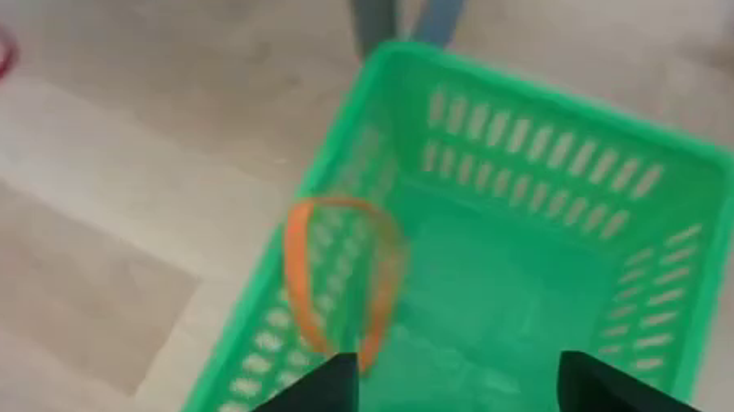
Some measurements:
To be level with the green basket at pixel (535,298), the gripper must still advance 3.4 inches.
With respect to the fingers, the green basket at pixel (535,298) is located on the right.
